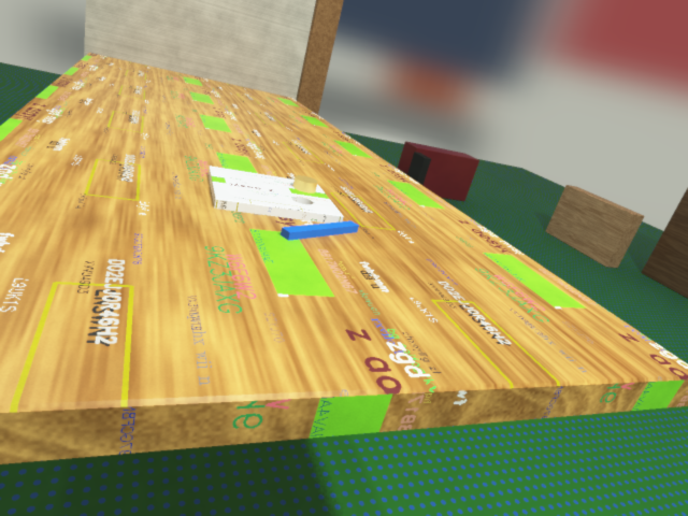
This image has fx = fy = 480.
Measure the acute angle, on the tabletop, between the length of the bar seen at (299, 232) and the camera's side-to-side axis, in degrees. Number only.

45

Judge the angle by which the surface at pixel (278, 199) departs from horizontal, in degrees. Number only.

0

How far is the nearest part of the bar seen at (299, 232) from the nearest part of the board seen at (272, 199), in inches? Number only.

0.3

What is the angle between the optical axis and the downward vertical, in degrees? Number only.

68

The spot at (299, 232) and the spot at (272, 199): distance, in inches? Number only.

2.8

